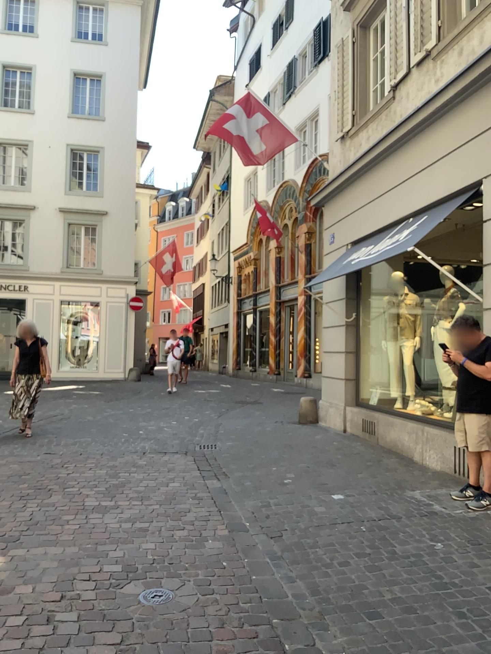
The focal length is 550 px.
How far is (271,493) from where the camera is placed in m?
4.79

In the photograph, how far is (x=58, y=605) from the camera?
2.72m

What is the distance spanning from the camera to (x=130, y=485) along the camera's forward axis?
488cm

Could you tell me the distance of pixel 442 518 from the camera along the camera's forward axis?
13.4 ft

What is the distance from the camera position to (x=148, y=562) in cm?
327

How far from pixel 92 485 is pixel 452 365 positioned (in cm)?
330

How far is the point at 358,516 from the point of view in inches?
164

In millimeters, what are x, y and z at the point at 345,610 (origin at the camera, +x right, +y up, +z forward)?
(501, -1451, 2793)

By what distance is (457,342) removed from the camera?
181 inches

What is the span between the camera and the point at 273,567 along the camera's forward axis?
3.31 metres

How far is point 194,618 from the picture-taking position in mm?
2664

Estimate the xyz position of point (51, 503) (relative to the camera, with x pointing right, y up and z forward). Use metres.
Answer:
(-1.53, -1.40, 4.31)

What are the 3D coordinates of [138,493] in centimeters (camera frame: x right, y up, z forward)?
(-92, -142, 466)

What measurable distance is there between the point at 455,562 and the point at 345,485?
5.50 ft
